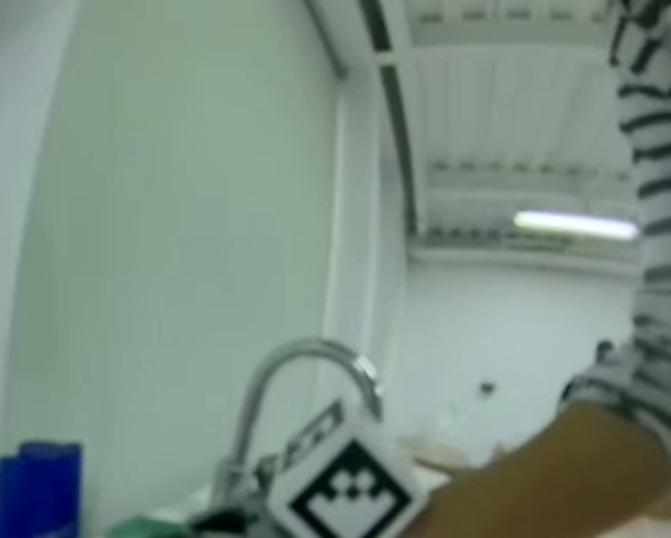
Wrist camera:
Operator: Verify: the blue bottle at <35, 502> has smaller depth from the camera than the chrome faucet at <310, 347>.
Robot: yes
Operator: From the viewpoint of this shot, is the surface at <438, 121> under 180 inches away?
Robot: yes
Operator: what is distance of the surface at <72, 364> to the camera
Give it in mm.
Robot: 348 millimetres
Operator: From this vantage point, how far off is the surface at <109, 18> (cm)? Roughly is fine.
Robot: 44 centimetres
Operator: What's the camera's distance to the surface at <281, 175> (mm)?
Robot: 1124 millimetres
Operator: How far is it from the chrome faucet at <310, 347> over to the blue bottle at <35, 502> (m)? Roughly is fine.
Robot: 0.30 metres
